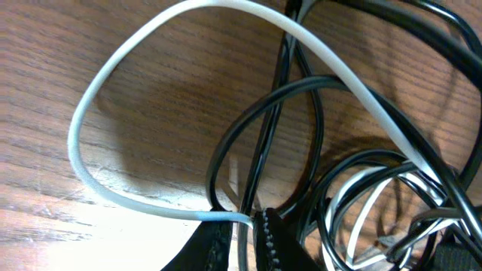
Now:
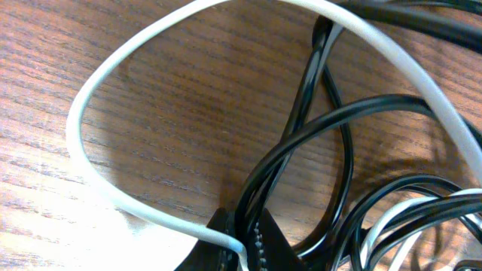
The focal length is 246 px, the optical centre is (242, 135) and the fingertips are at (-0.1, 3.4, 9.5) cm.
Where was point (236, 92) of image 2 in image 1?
[214, 79]
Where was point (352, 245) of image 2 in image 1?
[317, 212]
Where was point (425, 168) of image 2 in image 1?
[380, 144]
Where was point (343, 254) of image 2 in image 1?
[311, 220]
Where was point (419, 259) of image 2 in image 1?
[384, 226]
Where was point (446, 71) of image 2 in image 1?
[394, 61]
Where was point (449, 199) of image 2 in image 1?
[396, 168]
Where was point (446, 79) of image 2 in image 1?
[394, 68]
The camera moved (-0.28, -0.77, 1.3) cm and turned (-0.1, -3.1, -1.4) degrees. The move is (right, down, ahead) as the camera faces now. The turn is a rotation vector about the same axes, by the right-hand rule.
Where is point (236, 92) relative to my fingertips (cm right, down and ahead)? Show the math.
Match in image 1: (214, 79)
Lens distortion: small
Corrected for the turn = (214, 79) rotated by (0.1, 3.1, 1.4) degrees = (229, 78)
Parallax in y = 78 - 92 = -14 px
Pixels from centre = 78 - 135 = -57 px
Depth = (focal length * move down - pixels from centre * move ahead) / parallax = (246 * (-0.77) - (-57) * 1.3) / (-14) = (-189.42 - (-74.1)) / (-14) = -115.32 / (-14) = 8.2 cm
Right of the camera = (x - centre x) * depth / focal length = (236 - 242) * 8.2 / 246 = -0.2 cm
Down from the camera = (y - centre y) * depth / focal length = (92 - 135) * 8.2 / 246 = -1.4 cm
From the fingertips = (right, down, depth) - fingertips = (-0.2, -1.4, 8.2) - (-0.1, 3.4, 9.5) = (-0.1, -4.8, -1.3) cm
Would the fingertips close on that exact spot? no
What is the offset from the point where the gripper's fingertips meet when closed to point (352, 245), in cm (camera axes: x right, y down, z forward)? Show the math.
Match in image 1: (317, 212)
Lens distortion: small
Corrected for the turn = (317, 212) rotated by (0.1, 3.1, 1.4) degrees = (330, 215)
Parallax in y = 215 - 245 = -30 px
Pixels from centre = 215 - 135 = 80 px
Depth = (focal length * move down - pixels from centre * move ahead) / parallax = (246 * (-0.77) - 80 * 1.3) / (-30) = (-189.42 - 104) / (-30) = -293.42 / (-30) = 9.8 cm
Right of the camera = (x - centre x) * depth / focal length = (352 - 242) * 9.8 / 246 = 4.4 cm
Down from the camera = (y - centre y) * depth / focal length = (245 - 135) * 9.8 / 246 = 4.4 cm
From the fingertips = (right, down, depth) - fingertips = (4.4, 4.4, 9.8) - (-0.1, 3.4, 9.5) = (4.5, 1.0, 0.3) cm
Would the fingertips close on that exact spot? maybe
